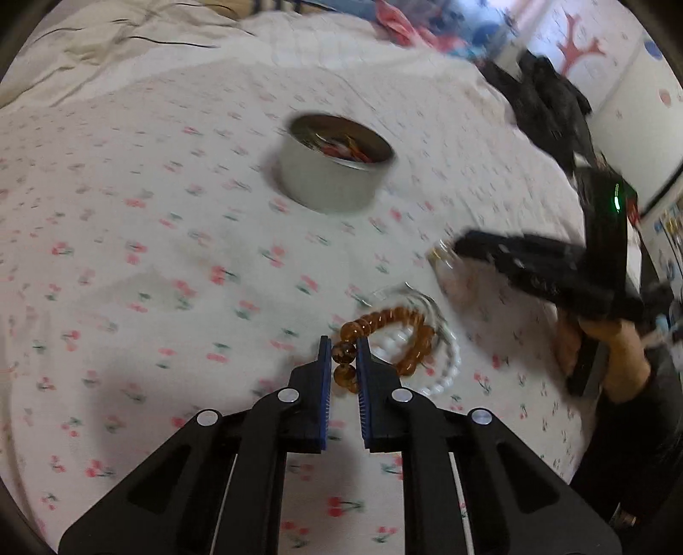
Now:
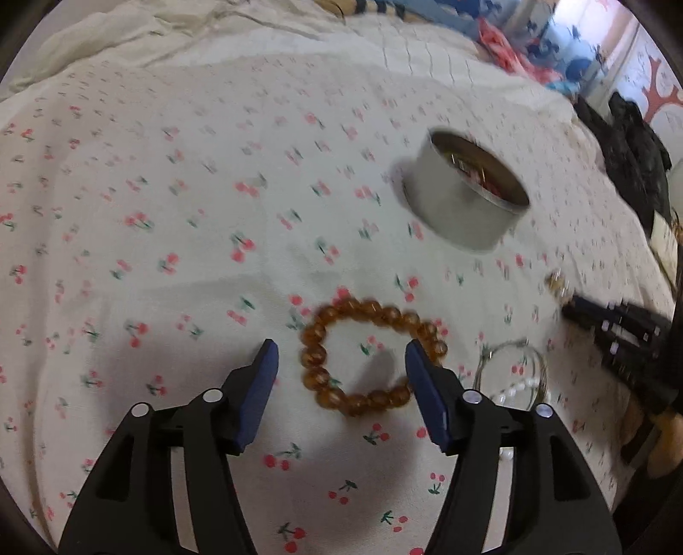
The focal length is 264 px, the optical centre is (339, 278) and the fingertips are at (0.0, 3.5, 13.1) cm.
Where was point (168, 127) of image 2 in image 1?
[76, 163]
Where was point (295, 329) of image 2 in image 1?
[182, 307]
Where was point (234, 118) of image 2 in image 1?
[126, 143]
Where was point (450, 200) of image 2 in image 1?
[311, 174]
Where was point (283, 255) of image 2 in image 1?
[167, 250]
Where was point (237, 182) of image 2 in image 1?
[129, 200]
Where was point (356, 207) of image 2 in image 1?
[227, 198]
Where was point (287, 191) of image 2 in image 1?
[169, 198]
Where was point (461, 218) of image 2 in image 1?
[323, 188]
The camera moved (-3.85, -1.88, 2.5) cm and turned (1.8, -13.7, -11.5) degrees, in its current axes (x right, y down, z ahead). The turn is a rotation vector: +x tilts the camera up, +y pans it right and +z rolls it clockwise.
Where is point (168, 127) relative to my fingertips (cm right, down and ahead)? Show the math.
Match in image 1: (76, 163)
Lens distortion: too large to triangulate
Depth by eye ≈ 15.8 cm
Right of the camera ≈ -14.2 cm
Down from the camera ≈ -12.5 cm
From the fingertips = (right, down, depth) - fingertips = (-14.2, -12.5, 15.8) - (0.0, 3.5, 13.1) = (-14.2, -16.0, 2.7) cm
If I closed now, would that point be between the fingertips? no
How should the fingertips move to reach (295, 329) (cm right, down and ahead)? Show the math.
Match in image 1: (182, 307)
Lens distortion: too large to triangulate
Depth by eye ≈ 12.8 cm
Right of the camera = (x - centre x) × depth / focal length = (295 - 339) × 12.8 / 264 = -2.1 cm
Down from the camera = (y - centre y) × depth / focal length = (329 - 278) × 12.8 / 264 = 2.5 cm
From the fingertips = (right, down, depth) - fingertips = (-2.1, 2.5, 12.8) - (0.0, 3.5, 13.1) = (-2.1, -1.0, -0.3) cm
If I closed now, would that point be between the fingertips? maybe
